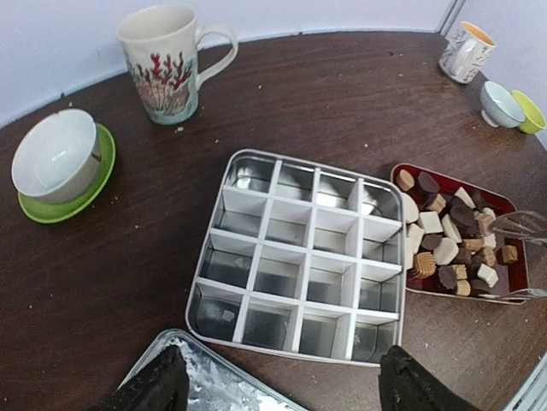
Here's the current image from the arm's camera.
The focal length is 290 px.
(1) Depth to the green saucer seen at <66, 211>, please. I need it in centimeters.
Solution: The green saucer seen at <66, 211> lies at roughly 26.6 centimeters from the camera.
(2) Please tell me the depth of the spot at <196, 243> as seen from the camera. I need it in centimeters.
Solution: The spot at <196, 243> lies at roughly 29.1 centimeters from the camera.
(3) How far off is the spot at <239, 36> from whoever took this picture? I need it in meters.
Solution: Relative to the camera, the spot at <239, 36> sits at a depth of 0.474 meters.
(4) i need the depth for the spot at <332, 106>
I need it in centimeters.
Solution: From the viewpoint of this photo, the spot at <332, 106> is 40.5 centimeters away.
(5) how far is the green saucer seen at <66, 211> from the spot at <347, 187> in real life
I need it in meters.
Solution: Measured point to point, the spot at <347, 187> and the green saucer seen at <66, 211> are 0.317 meters apart.
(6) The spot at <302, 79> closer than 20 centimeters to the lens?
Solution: nope
